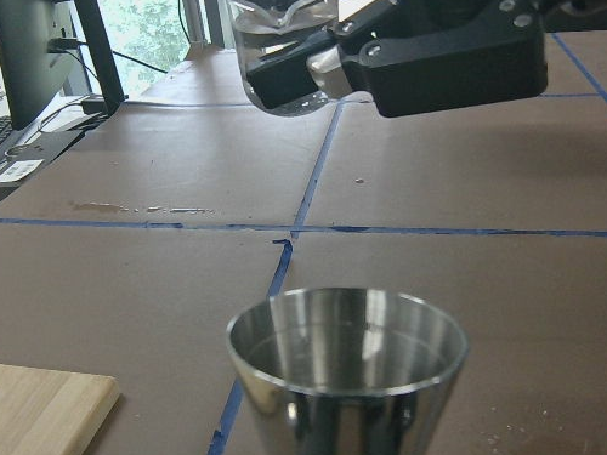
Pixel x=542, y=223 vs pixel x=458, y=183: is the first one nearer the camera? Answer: Yes.
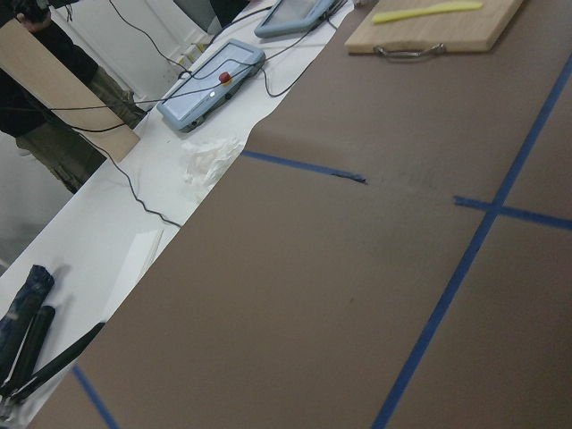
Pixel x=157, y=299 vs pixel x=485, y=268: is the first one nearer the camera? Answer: No.
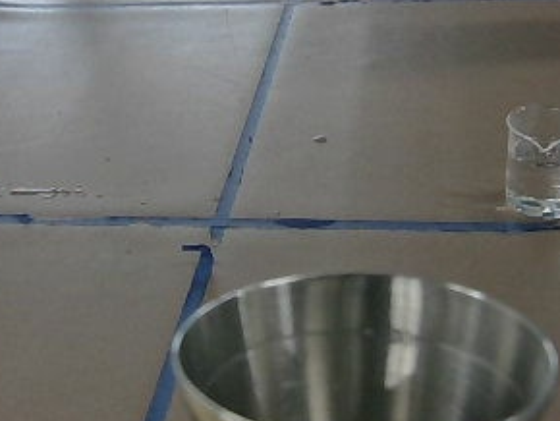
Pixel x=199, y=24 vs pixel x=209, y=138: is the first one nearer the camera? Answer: No.
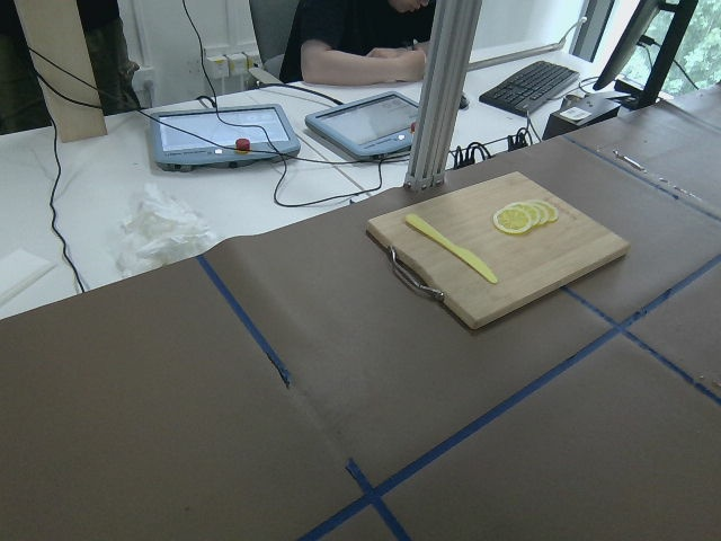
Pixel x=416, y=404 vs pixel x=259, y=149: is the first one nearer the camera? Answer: Yes.
